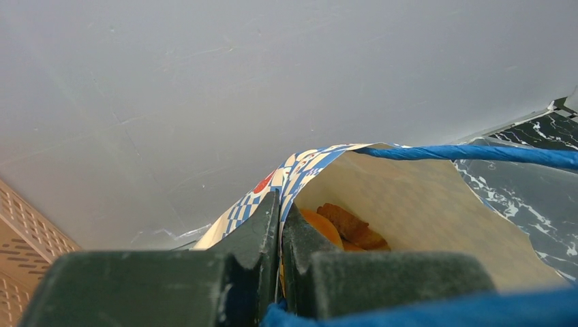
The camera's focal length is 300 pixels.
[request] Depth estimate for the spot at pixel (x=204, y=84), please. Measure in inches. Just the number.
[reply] 15.1
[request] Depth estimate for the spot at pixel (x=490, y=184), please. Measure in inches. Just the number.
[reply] 18.5
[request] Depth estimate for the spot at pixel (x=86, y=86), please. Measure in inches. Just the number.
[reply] 13.7
